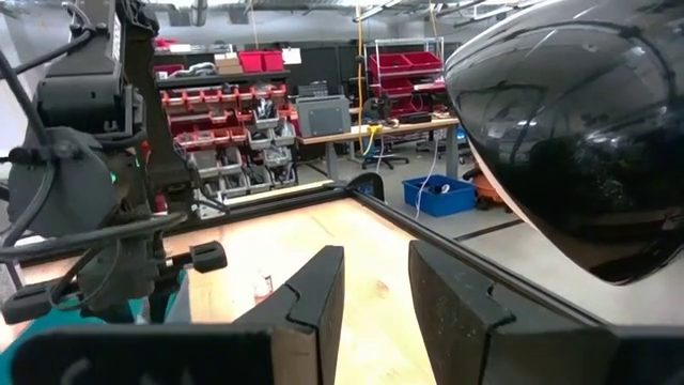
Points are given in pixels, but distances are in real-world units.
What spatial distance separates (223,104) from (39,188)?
2.018m

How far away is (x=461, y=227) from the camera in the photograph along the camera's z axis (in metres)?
2.715

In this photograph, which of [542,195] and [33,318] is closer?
[542,195]

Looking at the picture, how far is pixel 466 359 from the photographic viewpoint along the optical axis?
0.068 metres

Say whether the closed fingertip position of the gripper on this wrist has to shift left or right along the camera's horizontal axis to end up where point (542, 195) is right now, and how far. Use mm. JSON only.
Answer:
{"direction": "right", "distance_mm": 55}

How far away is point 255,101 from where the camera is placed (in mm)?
2134

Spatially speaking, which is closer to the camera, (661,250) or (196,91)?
(661,250)

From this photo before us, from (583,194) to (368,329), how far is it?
0.302m

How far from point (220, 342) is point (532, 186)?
0.362 feet

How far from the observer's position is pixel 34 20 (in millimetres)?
3885

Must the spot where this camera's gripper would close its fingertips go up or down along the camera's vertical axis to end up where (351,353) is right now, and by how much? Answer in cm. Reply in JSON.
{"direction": "down", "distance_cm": 13.8}

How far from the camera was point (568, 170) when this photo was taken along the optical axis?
0.108 metres

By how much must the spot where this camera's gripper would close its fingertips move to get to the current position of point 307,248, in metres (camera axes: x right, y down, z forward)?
(-0.069, 0.071, 0.460)

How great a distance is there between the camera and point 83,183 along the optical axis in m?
0.237

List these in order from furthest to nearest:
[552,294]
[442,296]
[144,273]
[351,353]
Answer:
[552,294]
[351,353]
[144,273]
[442,296]

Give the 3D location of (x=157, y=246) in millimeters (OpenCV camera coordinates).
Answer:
(-184, 52, 342)

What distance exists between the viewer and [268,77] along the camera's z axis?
2.141 m

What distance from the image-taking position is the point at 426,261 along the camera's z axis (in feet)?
0.290

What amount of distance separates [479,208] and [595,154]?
122.31 inches

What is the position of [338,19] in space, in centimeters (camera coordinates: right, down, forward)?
(-6.0, -219.5, 433.8)

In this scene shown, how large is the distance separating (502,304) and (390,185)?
3465 millimetres

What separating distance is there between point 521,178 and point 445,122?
260.7 cm

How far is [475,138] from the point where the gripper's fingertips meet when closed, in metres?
0.054

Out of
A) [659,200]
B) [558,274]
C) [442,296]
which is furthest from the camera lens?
[558,274]

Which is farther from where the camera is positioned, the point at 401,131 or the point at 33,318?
the point at 401,131

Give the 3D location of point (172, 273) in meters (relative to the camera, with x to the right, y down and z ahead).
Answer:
(-0.172, 0.080, 0.346)

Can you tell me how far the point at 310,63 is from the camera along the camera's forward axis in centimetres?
421.0
